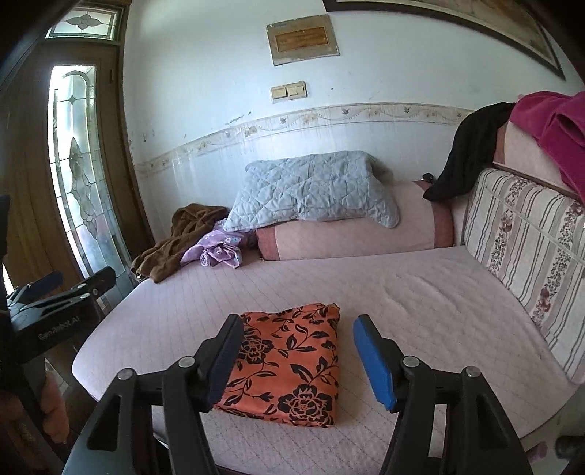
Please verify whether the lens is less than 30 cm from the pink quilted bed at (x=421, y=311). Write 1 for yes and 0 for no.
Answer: 0
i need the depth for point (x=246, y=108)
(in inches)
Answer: 36.2 in.
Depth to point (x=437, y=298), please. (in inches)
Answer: 19.9 in.
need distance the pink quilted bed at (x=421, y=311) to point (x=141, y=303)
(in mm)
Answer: 913 mm.
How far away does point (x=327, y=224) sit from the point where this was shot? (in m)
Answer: 0.808 m.
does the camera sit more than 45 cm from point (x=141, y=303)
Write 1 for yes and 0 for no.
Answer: 1
